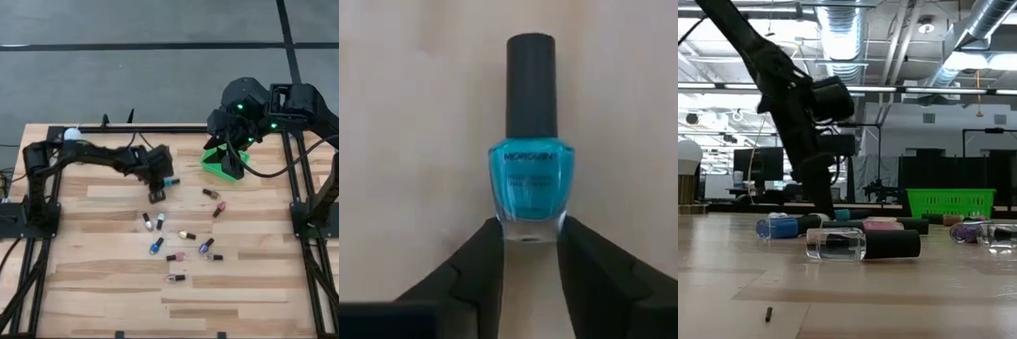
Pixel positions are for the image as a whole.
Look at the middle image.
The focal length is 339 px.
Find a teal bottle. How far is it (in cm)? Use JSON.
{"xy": [530, 177], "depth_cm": 10.3}
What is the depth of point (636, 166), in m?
0.117
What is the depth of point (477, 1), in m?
0.122
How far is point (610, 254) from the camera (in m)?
0.076
